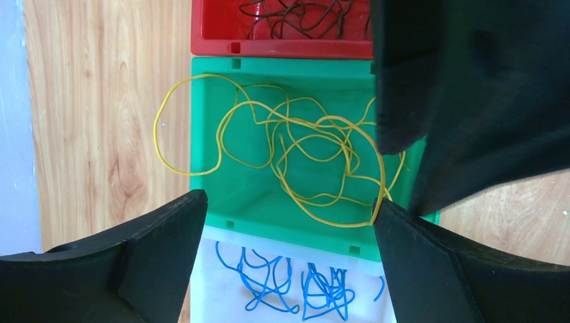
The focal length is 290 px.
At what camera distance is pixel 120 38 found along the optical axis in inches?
12.02

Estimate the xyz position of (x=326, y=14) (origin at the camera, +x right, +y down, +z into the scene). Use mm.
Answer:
(29, -122, 234)

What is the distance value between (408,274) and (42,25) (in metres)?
0.449

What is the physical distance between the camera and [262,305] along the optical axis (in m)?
0.294

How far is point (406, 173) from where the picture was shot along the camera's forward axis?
220 millimetres

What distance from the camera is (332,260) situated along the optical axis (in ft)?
0.627

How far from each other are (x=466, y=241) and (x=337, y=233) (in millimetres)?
108

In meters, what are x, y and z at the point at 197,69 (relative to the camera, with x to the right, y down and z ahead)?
(-0.063, -0.065, 0.198)

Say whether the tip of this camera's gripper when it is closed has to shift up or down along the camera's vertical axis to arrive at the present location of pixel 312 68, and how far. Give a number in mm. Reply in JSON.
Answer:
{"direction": "up", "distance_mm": 76}

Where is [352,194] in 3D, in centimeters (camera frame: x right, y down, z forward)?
(5.5, 2.6, 25.6)

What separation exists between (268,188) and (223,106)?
0.296ft

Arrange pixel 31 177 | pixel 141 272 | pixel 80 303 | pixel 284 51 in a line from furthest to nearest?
pixel 31 177 > pixel 284 51 > pixel 141 272 > pixel 80 303

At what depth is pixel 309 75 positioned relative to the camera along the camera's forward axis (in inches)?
6.98

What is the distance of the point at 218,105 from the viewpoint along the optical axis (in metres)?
0.215

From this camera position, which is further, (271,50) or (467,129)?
(271,50)

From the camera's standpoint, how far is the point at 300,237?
19.5 cm

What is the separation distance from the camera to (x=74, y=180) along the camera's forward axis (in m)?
0.360

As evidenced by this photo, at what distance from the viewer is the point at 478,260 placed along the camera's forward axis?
0.233 ft

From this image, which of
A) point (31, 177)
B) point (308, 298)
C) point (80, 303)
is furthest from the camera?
point (31, 177)

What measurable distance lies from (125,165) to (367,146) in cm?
27.0

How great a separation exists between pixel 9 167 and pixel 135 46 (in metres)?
0.228

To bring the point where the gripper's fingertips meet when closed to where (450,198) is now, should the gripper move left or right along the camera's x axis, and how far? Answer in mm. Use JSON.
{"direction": "right", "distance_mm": 55}

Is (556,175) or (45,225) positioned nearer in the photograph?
(556,175)

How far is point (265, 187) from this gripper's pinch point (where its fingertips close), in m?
0.125

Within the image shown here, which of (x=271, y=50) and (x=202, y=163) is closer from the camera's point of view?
(x=271, y=50)

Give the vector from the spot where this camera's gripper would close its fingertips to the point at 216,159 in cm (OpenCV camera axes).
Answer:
(-5.5, -2.3, 7.2)

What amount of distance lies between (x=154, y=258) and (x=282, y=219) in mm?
124
